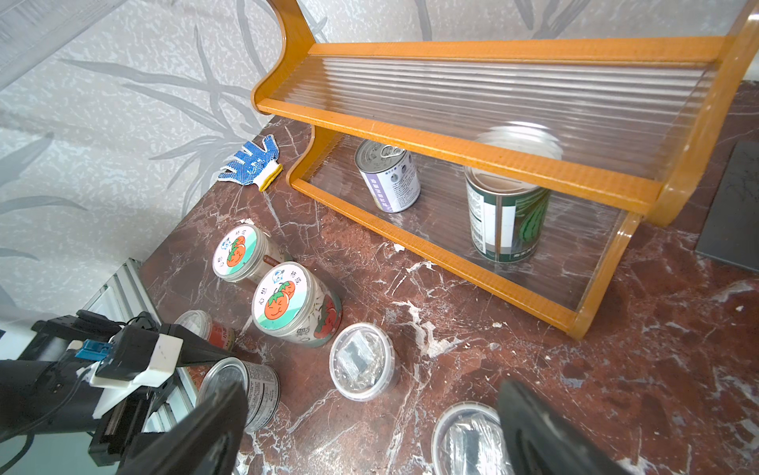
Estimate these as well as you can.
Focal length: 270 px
- Tell me the gap between the fingertips and the purple-labelled can seen at [386, 165].
- 0.283 m
